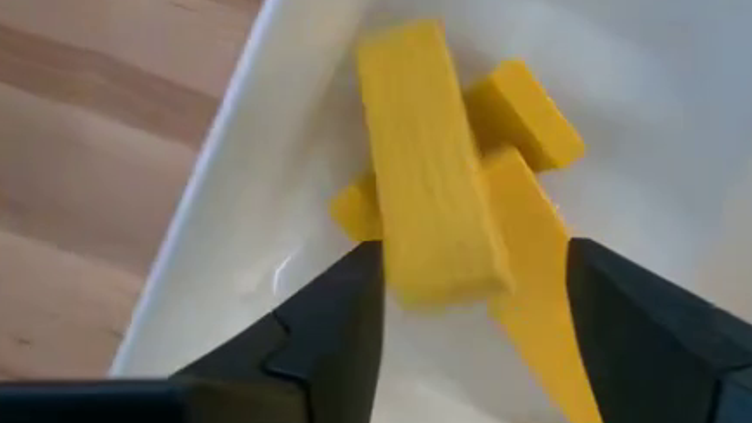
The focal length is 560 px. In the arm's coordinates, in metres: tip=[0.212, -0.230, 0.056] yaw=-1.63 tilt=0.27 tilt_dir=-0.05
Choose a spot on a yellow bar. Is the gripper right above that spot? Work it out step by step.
Yellow bar: pixel (427, 200)
Going straight down, the gripper lands at: (481, 260)
Error right in the picture ≈ -0.011 m
Error up in the picture ≈ 0.010 m
Picture right, in the arm's axes = (cos(yaw), sin(yaw)) = (cos(-1.63), sin(-1.63)) = (-0.059, -0.998)
Picture up, in the arm's axes = (-sin(yaw), cos(yaw)) = (0.998, -0.059)
Move = error right × picture right + error up × picture up = -0.011 × (-0.059, -0.998) + 0.010 × (0.998, -0.059) = (0.011, 0.010) m
Target = tip + move = (0.212, -0.230) + (0.011, 0.010) = (0.223, -0.220) m
Distance to move = √(0.011² + 0.010²) = 0.015 m
Lined up (within 0.02 m)? 0.015 < 0.02, so yes
